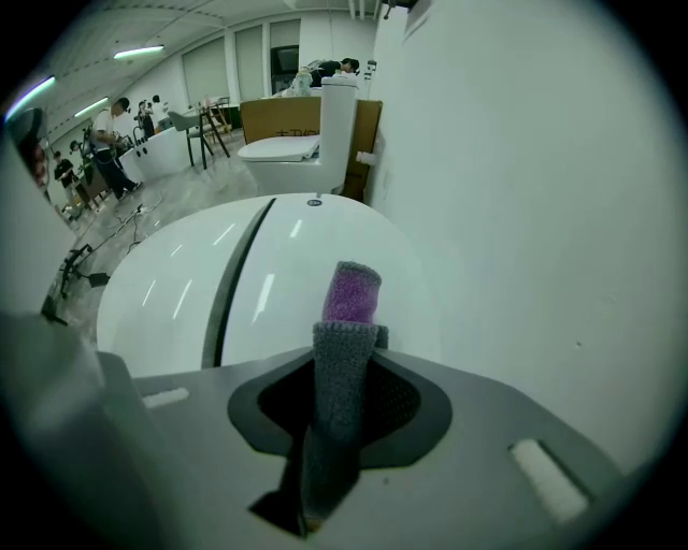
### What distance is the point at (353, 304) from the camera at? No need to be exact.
I'd estimate 0.09m.

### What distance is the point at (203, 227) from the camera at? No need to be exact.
I'd estimate 0.22m.

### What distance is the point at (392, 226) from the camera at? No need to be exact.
I'd estimate 0.22m.

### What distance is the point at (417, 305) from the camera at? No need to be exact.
I'd estimate 0.16m.

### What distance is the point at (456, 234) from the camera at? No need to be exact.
I'd estimate 0.16m.

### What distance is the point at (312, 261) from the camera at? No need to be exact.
I'd estimate 0.17m.

